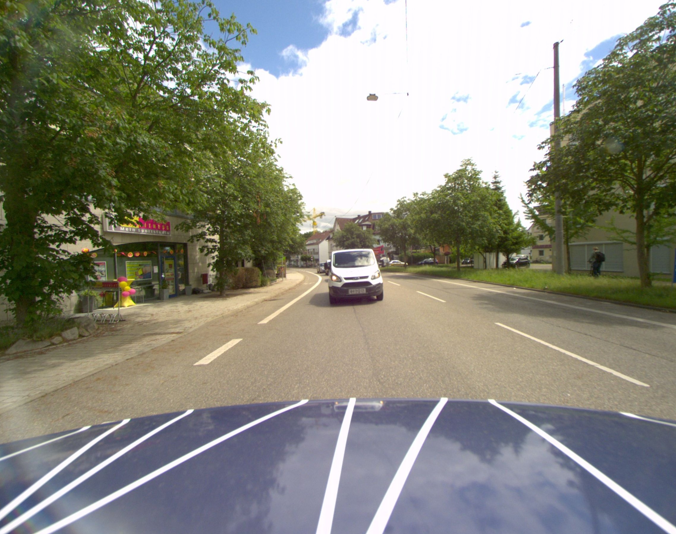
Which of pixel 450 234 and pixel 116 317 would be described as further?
pixel 450 234

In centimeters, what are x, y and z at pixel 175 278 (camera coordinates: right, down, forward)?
(-851, 58, 1491)

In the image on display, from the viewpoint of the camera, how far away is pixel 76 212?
6203 mm

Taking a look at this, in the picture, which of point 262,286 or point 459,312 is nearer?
point 459,312

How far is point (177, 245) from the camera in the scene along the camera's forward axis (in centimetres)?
1499

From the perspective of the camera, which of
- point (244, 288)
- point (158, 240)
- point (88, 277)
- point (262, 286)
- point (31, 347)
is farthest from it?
point (262, 286)

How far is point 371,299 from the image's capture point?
36.7 ft

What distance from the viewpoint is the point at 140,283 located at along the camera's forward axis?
1301 cm

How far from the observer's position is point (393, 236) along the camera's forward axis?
104 feet

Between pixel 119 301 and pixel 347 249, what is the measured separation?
157 feet

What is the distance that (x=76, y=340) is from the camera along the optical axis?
6.83 metres

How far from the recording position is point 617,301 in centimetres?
797

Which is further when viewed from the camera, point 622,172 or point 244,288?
point 244,288

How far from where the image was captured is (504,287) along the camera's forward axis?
1347 centimetres

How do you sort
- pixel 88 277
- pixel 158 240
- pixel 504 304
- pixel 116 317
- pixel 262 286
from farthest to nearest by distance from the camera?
pixel 262 286, pixel 158 240, pixel 116 317, pixel 504 304, pixel 88 277

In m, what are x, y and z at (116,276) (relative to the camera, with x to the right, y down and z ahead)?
(-9.18, 0.39, 11.88)

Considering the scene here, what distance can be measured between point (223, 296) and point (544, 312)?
46.3 ft

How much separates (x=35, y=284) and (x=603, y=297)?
15371mm

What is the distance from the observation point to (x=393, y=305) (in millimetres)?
9540

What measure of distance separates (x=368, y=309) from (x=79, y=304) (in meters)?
10.6

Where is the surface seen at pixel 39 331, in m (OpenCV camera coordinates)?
(-6.62, 1.44, 6.47)

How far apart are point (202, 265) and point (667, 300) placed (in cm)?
2005

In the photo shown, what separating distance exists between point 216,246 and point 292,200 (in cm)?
680
